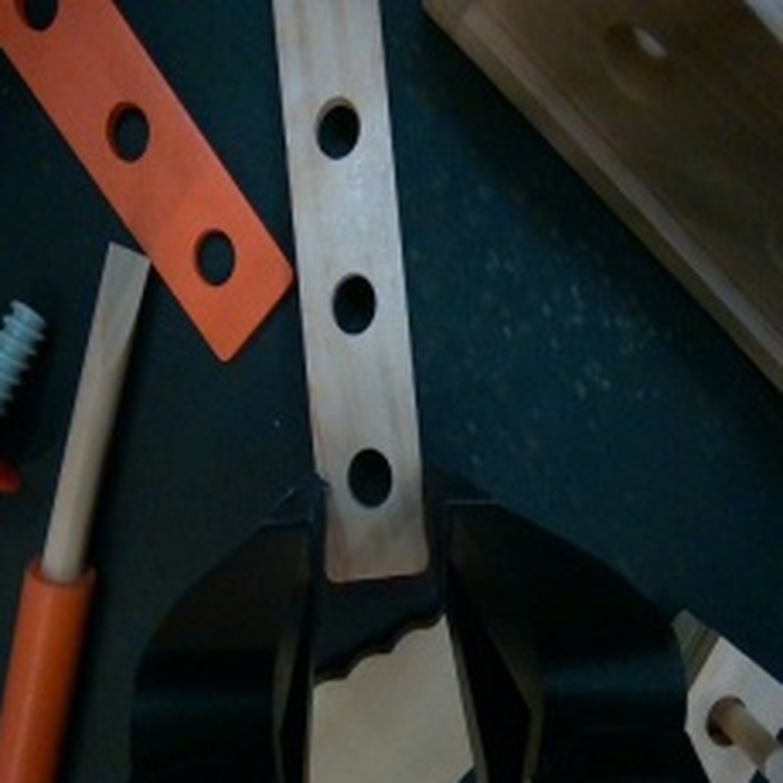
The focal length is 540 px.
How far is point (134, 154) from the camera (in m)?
0.15
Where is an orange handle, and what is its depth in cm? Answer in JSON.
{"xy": [49, 634], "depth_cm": 15.5}
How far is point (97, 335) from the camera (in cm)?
14.8
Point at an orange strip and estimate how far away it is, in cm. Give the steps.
Position in the image: (90, 66)
Edge pixels: (96, 183), (189, 119)
Span in pixels = sqrt((189 - 96)^2 + (183 - 119)^2) = 113 px
Actual span ≈ 3.0 cm
Depth = focal length * actual span / span in pixels = 540 * 3.0 / 113 = 14.3 cm
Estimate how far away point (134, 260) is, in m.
0.15
